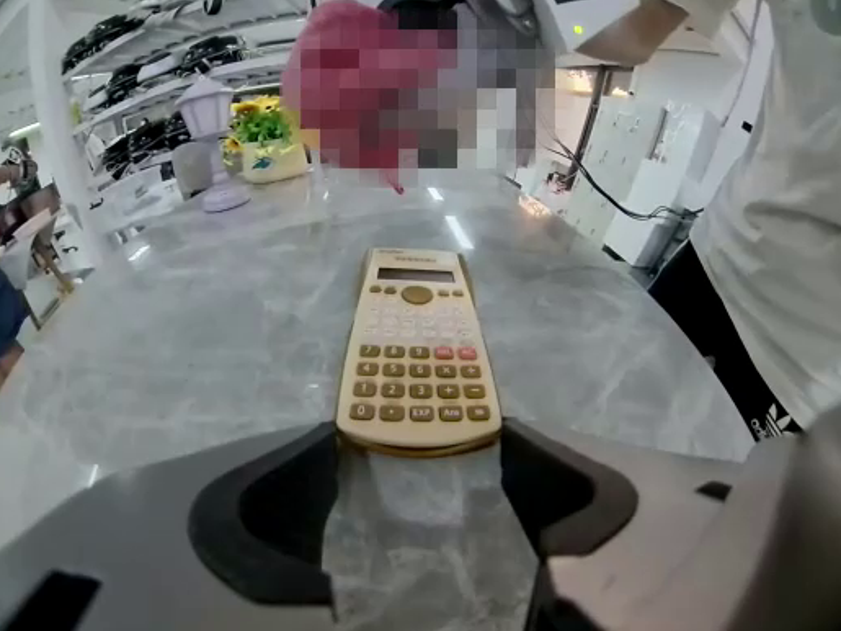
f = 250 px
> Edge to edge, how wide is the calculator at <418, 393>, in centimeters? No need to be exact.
7 centimeters
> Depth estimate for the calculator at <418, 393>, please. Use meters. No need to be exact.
0.10 meters
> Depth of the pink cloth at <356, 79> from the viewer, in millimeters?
77 millimeters
